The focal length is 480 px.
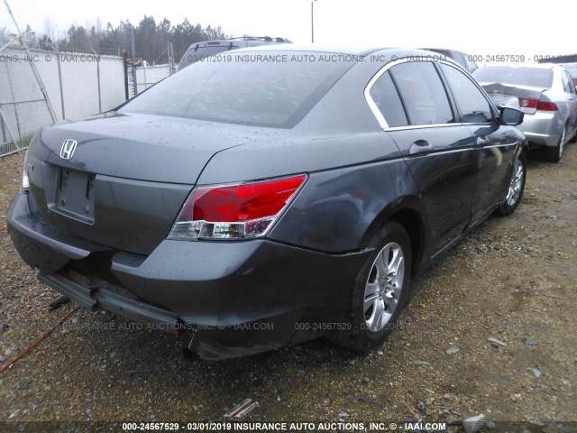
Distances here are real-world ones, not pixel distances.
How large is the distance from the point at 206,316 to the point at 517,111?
11.9 ft

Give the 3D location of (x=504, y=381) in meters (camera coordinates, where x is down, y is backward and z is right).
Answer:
(0.84, -2.45, 1.10)

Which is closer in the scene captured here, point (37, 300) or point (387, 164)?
point (387, 164)

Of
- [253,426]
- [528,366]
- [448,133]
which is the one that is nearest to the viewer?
[253,426]

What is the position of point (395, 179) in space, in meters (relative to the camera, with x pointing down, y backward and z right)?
(-0.18, -2.40, 0.54)

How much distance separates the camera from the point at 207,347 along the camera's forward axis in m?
1.94

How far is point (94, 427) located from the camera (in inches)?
83.5

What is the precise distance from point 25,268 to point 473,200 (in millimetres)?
3389

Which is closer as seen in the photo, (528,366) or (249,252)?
(249,252)

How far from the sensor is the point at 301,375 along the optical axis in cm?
247

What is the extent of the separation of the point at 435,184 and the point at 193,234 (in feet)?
5.19

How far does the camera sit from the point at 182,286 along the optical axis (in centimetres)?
179

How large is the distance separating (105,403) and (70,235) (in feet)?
2.66

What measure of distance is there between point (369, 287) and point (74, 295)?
4.68 feet

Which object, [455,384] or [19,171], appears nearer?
[455,384]

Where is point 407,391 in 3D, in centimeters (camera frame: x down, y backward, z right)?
(87, -238, 59)

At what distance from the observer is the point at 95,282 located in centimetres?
216

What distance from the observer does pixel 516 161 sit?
4.50 m

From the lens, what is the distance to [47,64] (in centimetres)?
1081

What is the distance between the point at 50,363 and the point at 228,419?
1.07 m

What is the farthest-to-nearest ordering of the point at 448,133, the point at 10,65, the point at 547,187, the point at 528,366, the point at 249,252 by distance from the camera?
the point at 10,65 > the point at 547,187 > the point at 448,133 > the point at 528,366 > the point at 249,252

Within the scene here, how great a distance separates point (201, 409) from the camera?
223 centimetres

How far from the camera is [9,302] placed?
124 inches
